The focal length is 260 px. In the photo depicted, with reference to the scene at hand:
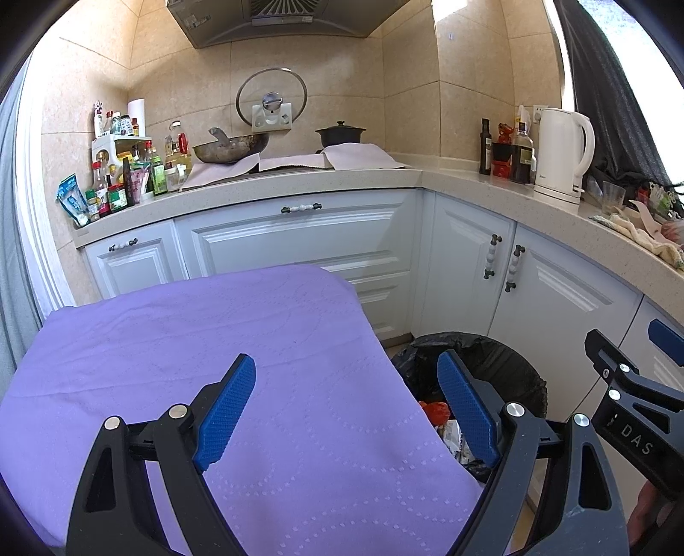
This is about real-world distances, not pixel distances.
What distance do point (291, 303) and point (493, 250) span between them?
0.475 meters

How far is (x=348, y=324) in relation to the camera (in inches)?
14.63

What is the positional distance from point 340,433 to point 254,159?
77.2 cm

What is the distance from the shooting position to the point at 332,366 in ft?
0.990

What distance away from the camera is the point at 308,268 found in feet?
1.774

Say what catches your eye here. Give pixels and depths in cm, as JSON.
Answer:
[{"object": "bare purple table", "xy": [170, 342], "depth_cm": 33.3}]

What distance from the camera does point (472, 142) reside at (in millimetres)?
834

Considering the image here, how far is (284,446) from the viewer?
0.686 ft

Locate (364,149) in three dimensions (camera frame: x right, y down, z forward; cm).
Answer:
(7.1, -51.2, 87.9)

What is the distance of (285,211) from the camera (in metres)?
0.713

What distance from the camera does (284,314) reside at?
0.396m

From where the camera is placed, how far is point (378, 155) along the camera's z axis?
0.878m

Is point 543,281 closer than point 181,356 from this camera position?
No

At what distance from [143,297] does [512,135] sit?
121.8cm

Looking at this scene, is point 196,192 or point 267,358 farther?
point 196,192

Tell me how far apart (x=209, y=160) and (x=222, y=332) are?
2.426 ft

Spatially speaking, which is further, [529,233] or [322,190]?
[322,190]

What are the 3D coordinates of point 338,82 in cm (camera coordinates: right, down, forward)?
(-3.3, -101.3, 100.3)
